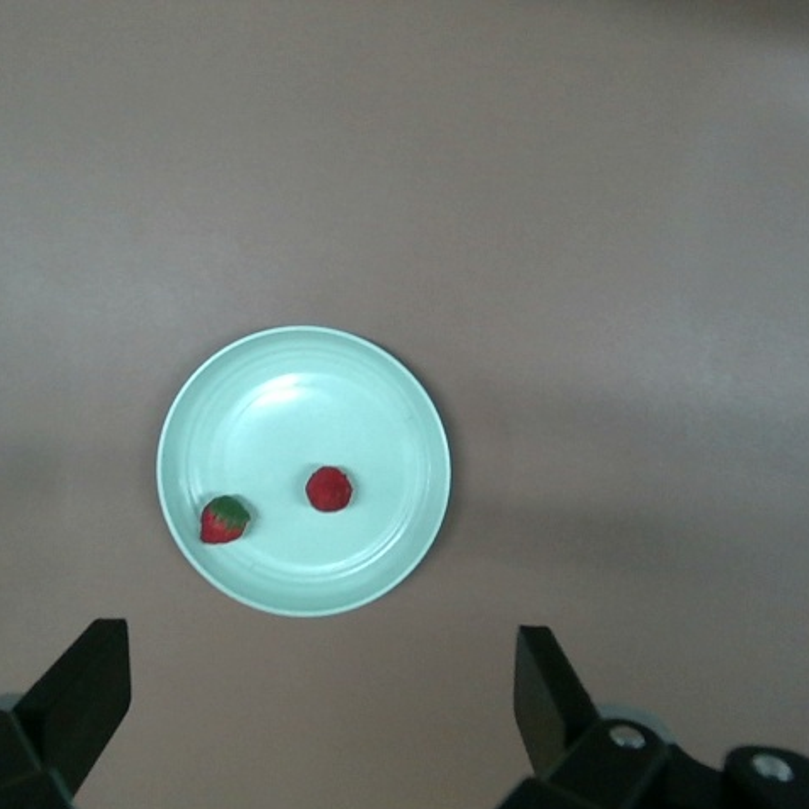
### Determine whether a 6 inches forward translation of the gripper moves the fingertips beyond the point level with the plate seen at 294,399. Reply YES or NO.
NO

### Sideways direction to move the gripper toward the small red strawberry seen at 226,518?
left

### Which sideways direction should the gripper take to stay clear of the plate seen at 294,399?
right

### In camera-relative terms, what left/right, up/down and forward/back movement carries the round red textured strawberry seen at 328,487 to the position of the plate seen at 294,399? [inches] Count right and up and forward as positive.
[-1.0, 2.4, 0.5]

### Would a 17 inches advance along the gripper axis move the fingertips beyond the level of the small red strawberry seen at 226,518? Reply YES or NO.
YES

